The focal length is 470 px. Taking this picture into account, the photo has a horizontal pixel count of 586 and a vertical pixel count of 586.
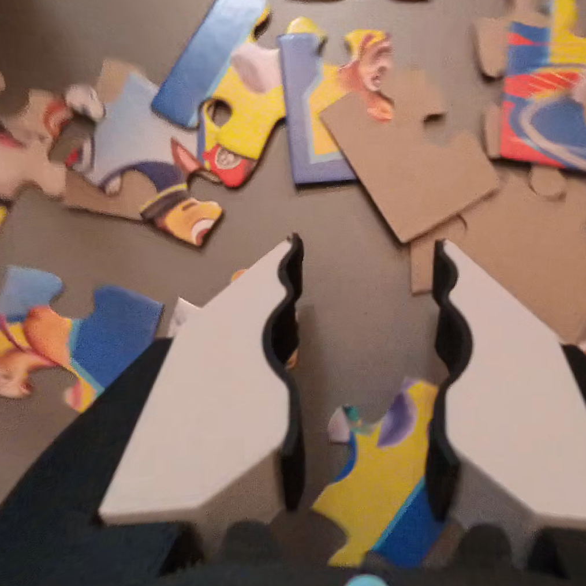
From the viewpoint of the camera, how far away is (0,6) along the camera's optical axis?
0.20 meters

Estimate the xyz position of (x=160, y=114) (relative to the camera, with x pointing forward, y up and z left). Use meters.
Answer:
(0.186, 0.069, 0.049)

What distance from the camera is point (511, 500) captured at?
0.06 metres

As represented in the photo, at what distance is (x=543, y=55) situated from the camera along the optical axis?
0.562 feet

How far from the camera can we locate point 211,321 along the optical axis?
4.01 inches

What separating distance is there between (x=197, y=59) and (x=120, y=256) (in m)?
0.08

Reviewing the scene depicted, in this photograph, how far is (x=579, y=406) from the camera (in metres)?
0.07

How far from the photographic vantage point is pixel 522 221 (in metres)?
0.17

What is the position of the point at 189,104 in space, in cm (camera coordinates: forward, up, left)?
(18.4, 7.2, 3.8)

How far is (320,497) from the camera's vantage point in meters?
0.17

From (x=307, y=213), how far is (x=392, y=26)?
0.276ft

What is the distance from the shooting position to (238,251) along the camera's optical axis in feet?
0.60

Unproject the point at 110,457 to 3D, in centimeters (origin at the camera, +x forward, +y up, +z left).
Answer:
(7.6, -2.4, 2.6)

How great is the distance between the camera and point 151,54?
191 millimetres
